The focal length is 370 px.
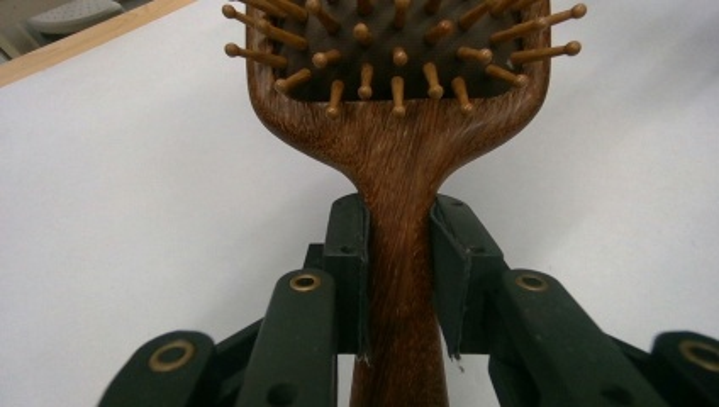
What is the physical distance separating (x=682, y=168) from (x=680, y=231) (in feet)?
0.130

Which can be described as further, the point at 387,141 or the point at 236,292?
the point at 236,292

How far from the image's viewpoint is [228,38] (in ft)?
0.989

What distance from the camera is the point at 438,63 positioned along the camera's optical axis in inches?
3.38

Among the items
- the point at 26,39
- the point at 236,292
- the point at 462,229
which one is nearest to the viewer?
the point at 462,229

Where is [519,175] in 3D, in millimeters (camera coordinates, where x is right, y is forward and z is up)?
(84, 190, 14)

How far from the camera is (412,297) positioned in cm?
8.6

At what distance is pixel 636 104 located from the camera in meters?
0.210

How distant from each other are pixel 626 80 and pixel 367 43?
217mm

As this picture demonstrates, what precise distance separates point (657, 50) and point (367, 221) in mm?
265

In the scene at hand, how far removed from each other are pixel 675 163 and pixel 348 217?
19.0 cm

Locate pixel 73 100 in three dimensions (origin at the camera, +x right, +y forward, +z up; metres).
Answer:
(-0.214, 0.273, 0.076)

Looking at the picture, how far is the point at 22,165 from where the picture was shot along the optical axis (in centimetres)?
23.7

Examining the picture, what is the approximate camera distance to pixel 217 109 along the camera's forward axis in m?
0.249

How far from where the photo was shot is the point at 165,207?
0.668 feet

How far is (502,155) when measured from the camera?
0.654ft

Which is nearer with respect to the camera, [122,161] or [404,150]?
[404,150]

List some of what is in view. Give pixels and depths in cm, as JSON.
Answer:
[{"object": "hairbrush", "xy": [399, 160], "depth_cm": 8.8}]
